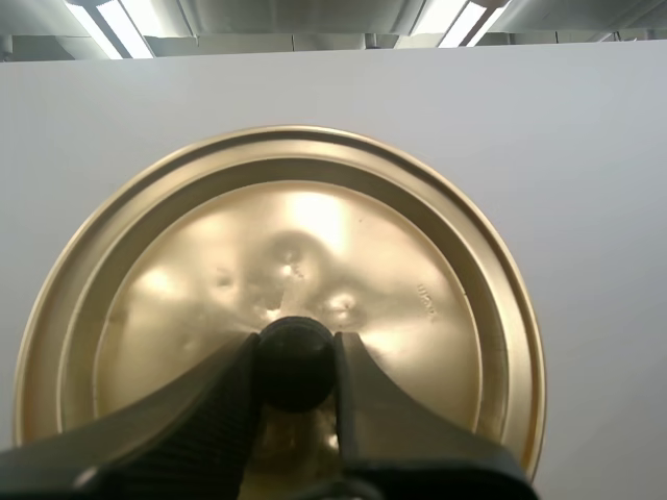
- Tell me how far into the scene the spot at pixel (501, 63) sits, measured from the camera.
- ~437 millimetres
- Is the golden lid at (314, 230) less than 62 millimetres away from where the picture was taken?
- no
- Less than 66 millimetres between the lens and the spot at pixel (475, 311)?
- no
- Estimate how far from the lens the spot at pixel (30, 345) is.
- ~130 millimetres
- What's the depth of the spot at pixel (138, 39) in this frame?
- ~2308 millimetres
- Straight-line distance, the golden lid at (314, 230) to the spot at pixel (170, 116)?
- ~326 millimetres
